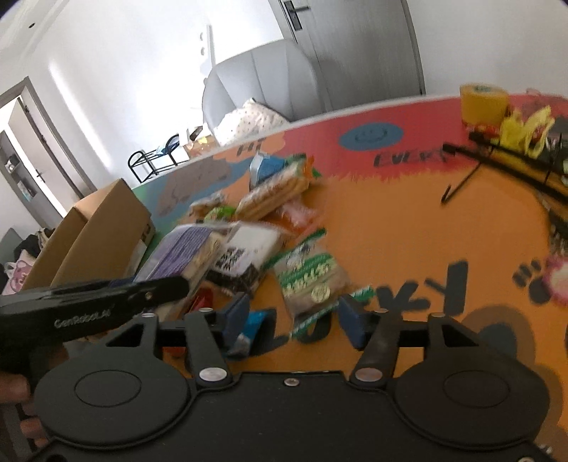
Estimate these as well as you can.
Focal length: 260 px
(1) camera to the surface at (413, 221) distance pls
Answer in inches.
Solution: Depth: 8.7 inches.
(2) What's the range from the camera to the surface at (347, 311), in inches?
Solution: Roughly 4.3 inches.
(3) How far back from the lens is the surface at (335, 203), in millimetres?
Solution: That's 273 millimetres.
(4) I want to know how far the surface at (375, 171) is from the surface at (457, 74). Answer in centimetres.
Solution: About 123.0 centimetres apart.
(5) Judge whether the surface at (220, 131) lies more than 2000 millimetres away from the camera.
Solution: No
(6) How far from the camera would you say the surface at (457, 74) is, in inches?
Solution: It's roughly 37.6 inches from the lens.
